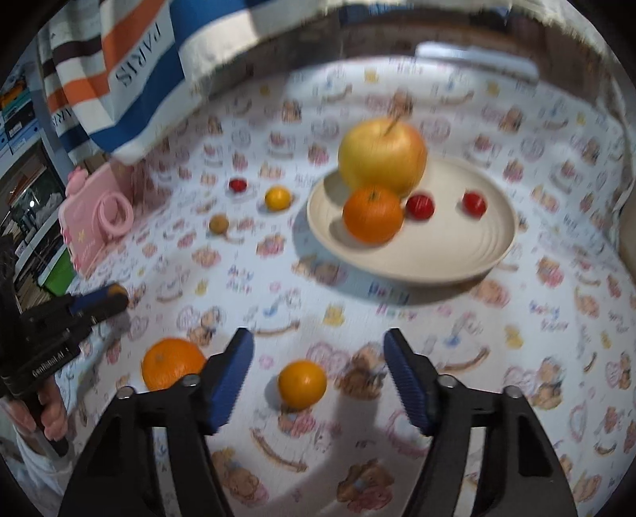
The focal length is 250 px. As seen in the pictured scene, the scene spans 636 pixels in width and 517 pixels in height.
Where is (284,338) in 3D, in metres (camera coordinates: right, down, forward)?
(-0.024, 0.049, 0.165)

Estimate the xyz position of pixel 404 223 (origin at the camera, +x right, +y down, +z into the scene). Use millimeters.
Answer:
(78, -41, 209)

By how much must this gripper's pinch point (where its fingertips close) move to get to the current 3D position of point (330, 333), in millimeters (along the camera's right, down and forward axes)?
(7, 8, 31)

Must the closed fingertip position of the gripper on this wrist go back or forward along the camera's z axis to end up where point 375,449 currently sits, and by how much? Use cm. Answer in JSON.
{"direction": "back", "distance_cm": 2.4}

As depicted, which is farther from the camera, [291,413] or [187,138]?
[187,138]

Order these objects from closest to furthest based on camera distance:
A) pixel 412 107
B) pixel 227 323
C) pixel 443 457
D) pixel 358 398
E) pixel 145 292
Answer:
pixel 443 457 < pixel 358 398 < pixel 227 323 < pixel 412 107 < pixel 145 292

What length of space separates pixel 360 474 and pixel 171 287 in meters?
0.241

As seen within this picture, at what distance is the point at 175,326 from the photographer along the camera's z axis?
191mm

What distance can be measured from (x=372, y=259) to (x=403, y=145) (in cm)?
10.3

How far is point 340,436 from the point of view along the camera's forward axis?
0.375 ft

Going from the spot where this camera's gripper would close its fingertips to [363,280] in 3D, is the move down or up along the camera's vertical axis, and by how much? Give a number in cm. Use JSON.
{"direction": "up", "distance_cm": 2.7}

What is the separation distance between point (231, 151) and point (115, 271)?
26.8 cm

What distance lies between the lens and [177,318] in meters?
0.197

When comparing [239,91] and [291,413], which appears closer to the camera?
[291,413]

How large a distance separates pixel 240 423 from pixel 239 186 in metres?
0.294

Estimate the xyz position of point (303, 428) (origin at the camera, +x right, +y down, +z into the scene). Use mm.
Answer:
(-9, 94, 121)

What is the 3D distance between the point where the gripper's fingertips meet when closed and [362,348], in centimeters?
3.6

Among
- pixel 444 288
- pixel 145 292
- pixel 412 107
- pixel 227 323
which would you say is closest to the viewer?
pixel 444 288

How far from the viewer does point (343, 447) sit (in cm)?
10.9

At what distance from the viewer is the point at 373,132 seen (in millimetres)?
199

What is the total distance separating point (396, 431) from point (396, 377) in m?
0.049

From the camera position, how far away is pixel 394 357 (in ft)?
0.318

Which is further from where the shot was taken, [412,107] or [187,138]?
[187,138]

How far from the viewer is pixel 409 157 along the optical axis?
7.21 inches

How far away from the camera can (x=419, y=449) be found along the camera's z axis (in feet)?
0.322

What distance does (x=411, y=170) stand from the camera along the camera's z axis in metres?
0.191

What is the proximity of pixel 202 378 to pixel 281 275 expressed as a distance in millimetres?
136
